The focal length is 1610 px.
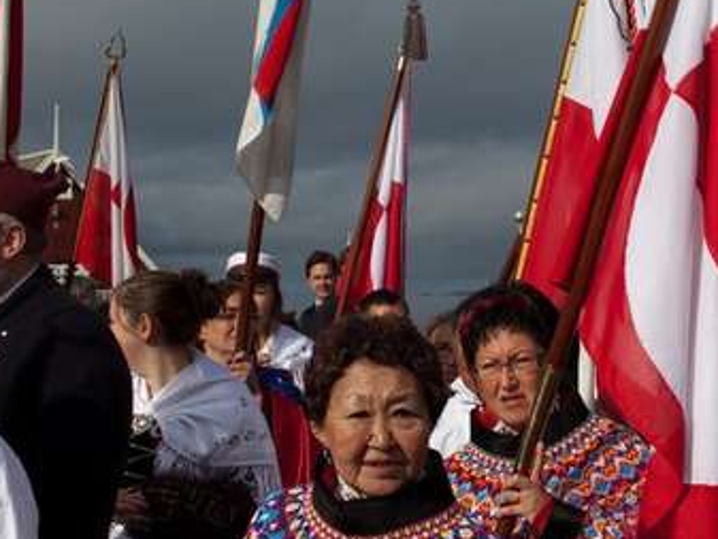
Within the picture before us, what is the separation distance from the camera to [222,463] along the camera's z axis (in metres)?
6.13

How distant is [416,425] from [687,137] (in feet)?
5.12

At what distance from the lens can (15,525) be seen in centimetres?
358

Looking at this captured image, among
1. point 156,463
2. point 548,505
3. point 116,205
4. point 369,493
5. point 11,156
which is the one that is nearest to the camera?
point 369,493

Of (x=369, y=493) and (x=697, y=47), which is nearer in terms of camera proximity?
(x=369, y=493)

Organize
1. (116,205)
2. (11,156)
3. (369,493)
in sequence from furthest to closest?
(116,205) > (11,156) > (369,493)

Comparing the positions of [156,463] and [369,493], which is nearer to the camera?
[369,493]

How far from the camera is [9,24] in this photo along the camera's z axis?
339 inches

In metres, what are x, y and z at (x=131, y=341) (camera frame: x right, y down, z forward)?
(-0.91, 0.29, 6.36)

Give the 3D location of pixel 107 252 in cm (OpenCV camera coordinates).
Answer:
(-214, -14, 1361)

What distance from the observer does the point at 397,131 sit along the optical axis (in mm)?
10794

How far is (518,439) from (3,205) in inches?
66.8

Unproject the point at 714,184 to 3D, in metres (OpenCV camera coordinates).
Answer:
(1.02, -0.25, 4.75)

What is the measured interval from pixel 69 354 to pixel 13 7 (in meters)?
4.66

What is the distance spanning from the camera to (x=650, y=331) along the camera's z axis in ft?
15.3

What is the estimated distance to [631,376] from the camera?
467 centimetres

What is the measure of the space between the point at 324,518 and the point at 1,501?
2.41 ft

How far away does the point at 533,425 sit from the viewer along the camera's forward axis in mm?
4291

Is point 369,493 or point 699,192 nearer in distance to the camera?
point 369,493

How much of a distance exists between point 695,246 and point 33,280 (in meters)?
1.96

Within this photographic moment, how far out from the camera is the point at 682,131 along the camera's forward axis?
4.73 metres

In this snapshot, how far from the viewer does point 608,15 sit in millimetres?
7161

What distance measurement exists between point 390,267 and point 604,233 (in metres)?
6.24
